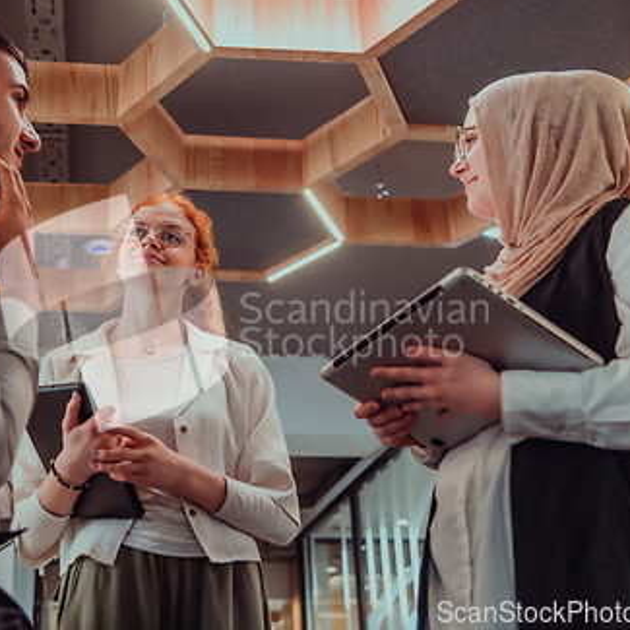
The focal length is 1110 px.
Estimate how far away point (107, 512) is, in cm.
175.8
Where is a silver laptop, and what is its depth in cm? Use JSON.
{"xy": [458, 330], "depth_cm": 142.7}
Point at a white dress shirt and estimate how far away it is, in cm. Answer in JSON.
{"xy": [202, 437], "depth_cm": 183.9}
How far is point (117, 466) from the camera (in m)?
1.70
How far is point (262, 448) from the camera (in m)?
1.91
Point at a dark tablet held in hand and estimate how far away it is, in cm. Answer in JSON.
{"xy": [51, 448], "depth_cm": 179.2}
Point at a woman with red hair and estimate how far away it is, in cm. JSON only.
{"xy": [161, 450], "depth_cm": 172.1}
